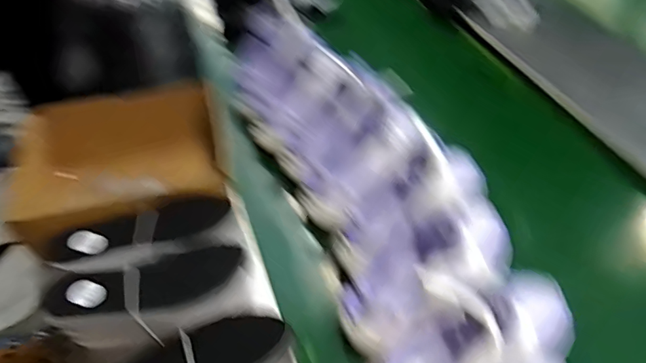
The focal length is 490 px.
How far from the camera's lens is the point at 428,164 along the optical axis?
59.3 cm

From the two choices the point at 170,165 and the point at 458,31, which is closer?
the point at 170,165

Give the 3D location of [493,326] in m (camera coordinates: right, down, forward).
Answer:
(0.163, 0.139, 0.468)

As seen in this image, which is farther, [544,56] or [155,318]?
[544,56]

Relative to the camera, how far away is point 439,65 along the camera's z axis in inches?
41.96

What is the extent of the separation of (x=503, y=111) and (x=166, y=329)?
83.7cm

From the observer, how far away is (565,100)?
1047 mm

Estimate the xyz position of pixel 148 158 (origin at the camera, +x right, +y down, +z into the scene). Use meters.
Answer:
(-0.281, -0.036, 0.784)

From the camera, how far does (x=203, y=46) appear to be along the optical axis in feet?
2.64

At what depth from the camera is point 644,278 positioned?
2.918ft

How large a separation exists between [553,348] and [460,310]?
0.396 feet

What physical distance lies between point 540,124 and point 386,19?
404 mm

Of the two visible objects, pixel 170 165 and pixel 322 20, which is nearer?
pixel 170 165

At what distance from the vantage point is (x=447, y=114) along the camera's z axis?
42.26 inches

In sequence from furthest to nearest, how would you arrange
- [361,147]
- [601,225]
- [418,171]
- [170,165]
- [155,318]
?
[601,225]
[170,165]
[361,147]
[418,171]
[155,318]

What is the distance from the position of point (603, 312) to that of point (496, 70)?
53.4 centimetres

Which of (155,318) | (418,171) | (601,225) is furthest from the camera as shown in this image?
(601,225)

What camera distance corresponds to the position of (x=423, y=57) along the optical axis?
106.8 centimetres

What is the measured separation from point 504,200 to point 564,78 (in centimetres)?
28.9

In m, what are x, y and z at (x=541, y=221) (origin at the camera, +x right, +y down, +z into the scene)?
(0.464, 0.086, 1.034)

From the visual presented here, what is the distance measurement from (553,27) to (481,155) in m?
0.31

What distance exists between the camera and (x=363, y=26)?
108.1 cm

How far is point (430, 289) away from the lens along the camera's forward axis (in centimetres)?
53.7
